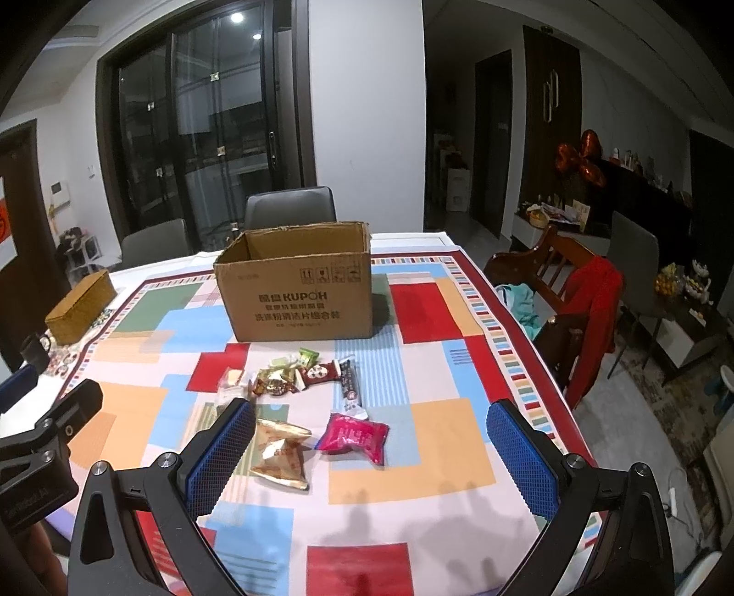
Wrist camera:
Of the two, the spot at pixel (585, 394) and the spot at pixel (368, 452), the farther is the spot at pixel (585, 394).
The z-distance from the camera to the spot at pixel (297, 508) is 236 mm.
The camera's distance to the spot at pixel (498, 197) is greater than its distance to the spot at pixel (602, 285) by 2093 mm.
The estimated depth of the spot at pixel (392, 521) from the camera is 225 mm.
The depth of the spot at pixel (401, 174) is 1376 mm.
